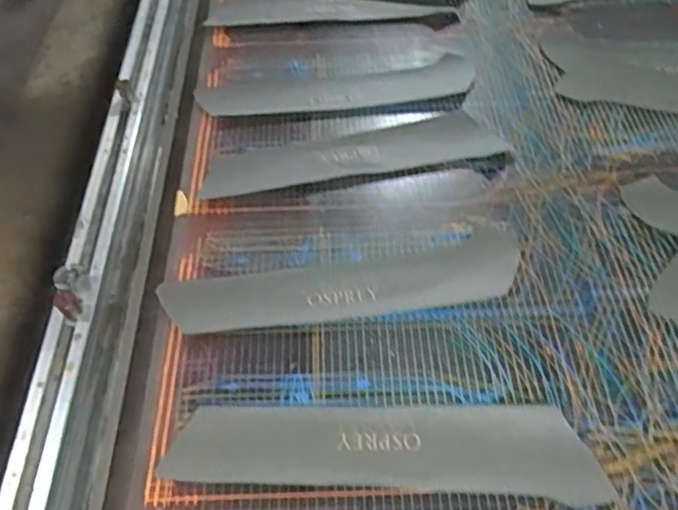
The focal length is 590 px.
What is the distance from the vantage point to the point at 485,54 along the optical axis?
109.5 cm

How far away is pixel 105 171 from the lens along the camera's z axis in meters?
0.849

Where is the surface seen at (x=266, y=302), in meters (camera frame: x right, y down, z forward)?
(-0.092, 0.060, 0.748)

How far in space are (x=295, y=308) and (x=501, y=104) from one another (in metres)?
0.527

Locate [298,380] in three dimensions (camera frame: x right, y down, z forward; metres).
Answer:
(-0.048, 0.146, 0.690)

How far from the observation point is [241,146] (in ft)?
3.041

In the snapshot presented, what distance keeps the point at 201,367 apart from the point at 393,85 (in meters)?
0.588

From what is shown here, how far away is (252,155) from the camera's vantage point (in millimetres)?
922

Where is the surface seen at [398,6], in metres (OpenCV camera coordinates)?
(0.119, -0.497, 1.182)

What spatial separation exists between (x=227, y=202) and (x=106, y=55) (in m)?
1.748

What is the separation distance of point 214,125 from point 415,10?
503 millimetres

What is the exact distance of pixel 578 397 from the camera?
2.223 ft

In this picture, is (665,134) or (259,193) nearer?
(259,193)

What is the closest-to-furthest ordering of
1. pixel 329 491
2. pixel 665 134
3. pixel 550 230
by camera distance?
pixel 329 491 → pixel 550 230 → pixel 665 134

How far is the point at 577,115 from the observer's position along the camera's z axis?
98.9 cm

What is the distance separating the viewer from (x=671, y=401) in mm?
676

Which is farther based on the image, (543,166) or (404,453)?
(543,166)

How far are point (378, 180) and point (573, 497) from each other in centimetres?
49.1

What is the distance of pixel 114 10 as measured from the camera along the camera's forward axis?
236.7 centimetres

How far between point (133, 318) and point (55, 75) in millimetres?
1763

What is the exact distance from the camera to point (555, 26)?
114.3 centimetres

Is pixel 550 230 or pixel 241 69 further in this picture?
pixel 241 69

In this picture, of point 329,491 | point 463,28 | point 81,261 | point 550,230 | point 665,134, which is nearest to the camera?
point 329,491
